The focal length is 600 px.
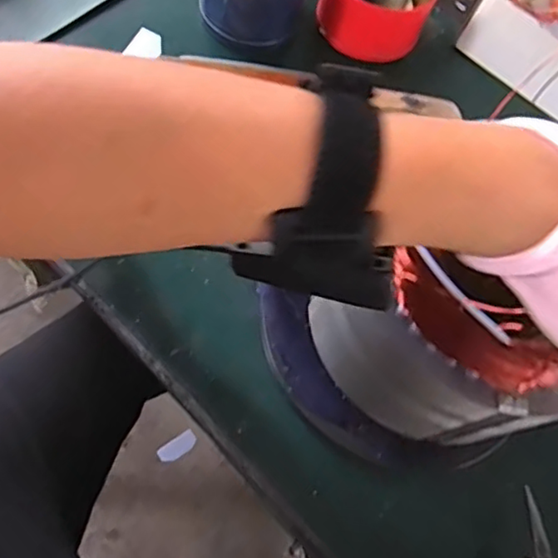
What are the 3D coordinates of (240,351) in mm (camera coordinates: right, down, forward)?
(-30, 47, 440)

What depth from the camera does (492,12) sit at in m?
0.555

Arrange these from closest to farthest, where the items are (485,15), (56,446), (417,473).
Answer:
1. (417,473)
2. (485,15)
3. (56,446)

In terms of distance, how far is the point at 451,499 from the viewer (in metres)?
0.442

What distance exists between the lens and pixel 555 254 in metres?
0.200

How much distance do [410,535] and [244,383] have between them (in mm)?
141

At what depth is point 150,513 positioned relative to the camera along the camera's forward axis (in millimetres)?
1106

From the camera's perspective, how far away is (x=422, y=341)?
32.7 cm

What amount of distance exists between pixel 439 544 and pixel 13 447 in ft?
1.302

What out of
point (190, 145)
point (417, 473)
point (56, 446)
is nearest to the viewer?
point (190, 145)

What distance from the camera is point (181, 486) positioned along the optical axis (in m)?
1.133

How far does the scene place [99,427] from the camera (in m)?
0.683

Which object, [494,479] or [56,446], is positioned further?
[56,446]

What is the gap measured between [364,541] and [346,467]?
0.150ft

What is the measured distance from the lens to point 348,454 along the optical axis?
0.432m

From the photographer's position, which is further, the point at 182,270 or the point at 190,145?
the point at 182,270

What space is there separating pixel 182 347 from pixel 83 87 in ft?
0.908

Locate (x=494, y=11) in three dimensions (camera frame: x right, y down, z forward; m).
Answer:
(0.199, -0.252, 0.553)

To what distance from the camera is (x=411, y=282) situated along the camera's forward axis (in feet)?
1.013

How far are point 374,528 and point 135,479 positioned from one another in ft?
2.555

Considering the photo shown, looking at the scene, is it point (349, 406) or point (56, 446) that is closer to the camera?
point (349, 406)

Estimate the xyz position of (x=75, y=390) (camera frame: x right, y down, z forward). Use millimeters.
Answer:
(-227, 117, 671)

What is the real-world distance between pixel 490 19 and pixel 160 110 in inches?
18.80
